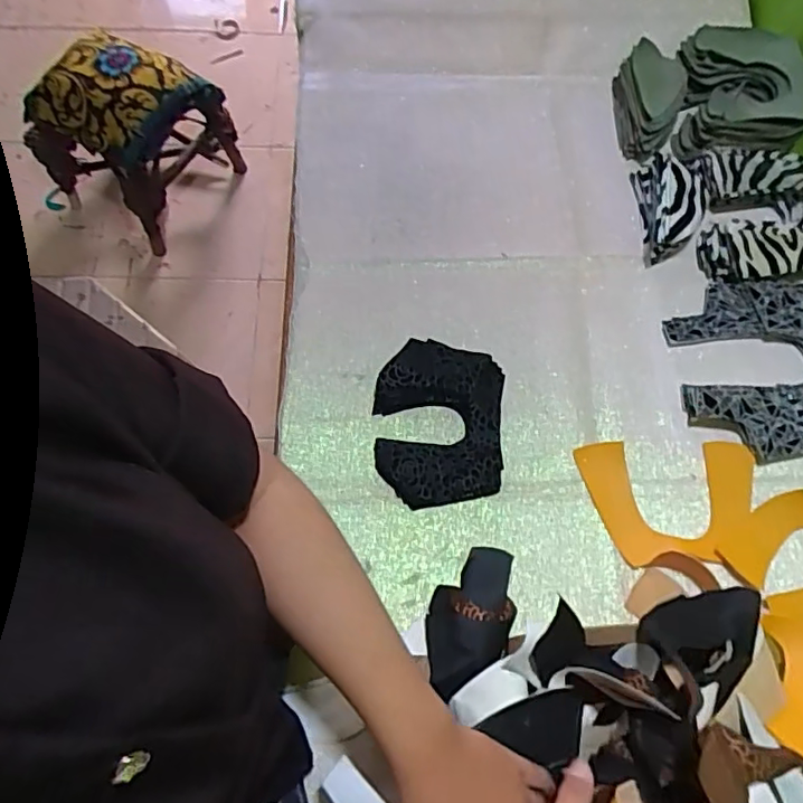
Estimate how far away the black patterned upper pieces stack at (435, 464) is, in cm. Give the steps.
Endpoints: (431, 339), (431, 507)
Actual size ≈ 16.8 cm
Size in pixels = 507 - 339 = 168 px
Focal length ≈ 630 px
Distance = focal length × actual size / size in pixels = 630 × 16.8 / 168 = 63.0 cm
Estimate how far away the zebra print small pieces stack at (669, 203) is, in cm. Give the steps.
Endpoints: (661, 153), (661, 262)
Actual size ≈ 12.3 cm
Size in pixels = 262 - 153 = 109 px
Distance = focal length × actual size / size in pixels = 630 × 12.3 / 109 = 71.1 cm
